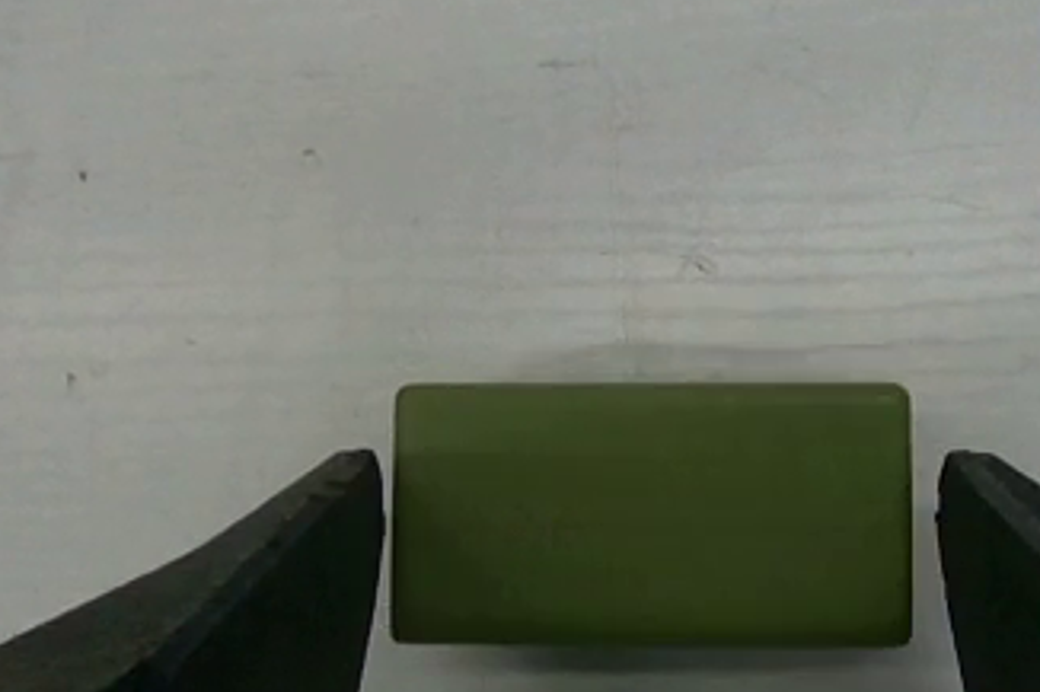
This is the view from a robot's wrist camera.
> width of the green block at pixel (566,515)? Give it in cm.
2.9 cm
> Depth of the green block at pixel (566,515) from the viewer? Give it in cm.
14.3 cm
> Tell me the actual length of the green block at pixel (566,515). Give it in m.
0.059 m
